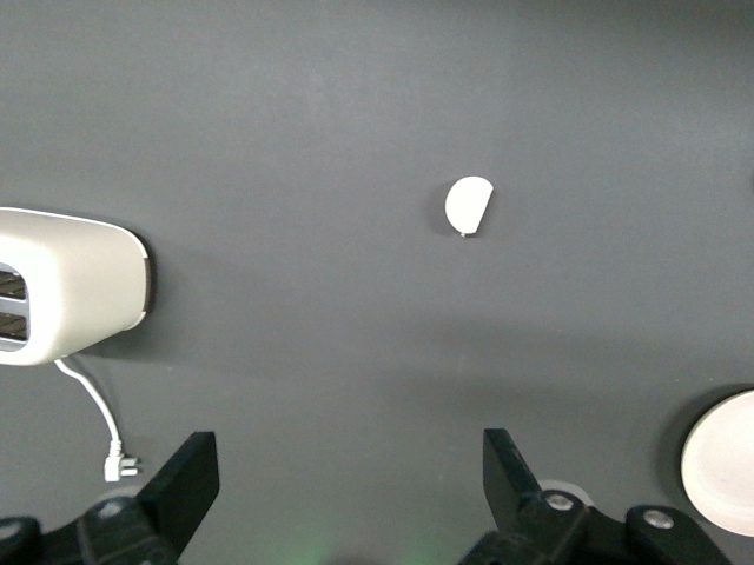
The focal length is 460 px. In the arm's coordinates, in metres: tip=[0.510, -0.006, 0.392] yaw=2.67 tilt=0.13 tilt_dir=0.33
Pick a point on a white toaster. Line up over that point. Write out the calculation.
White toaster: at (64, 286)
Spot straight below the gripper: (401, 279)
Error right in the picture ≈ -0.306 m
Error up in the picture ≈ 0.023 m
Picture right, in the arm's axes = (cos(yaw), sin(yaw)) = (cos(2.67), sin(2.67)) = (-0.891, 0.454)
Picture up, in the arm's axes = (-sin(yaw), cos(yaw)) = (-0.454, -0.891)
Move = error right × picture right + error up × picture up = -0.306 × (-0.891, 0.454) + 0.023 × (-0.454, -0.891) = (0.262, -0.159) m
New position = tip + move = (0.510, -0.006) + (0.262, -0.159) = (0.772, -0.165) m
Distance to move = √(0.262² + (-0.159)²) = 0.306 m
Lined up before moving (within 0.02 m)? 0.306 ≥ 0.02, so no
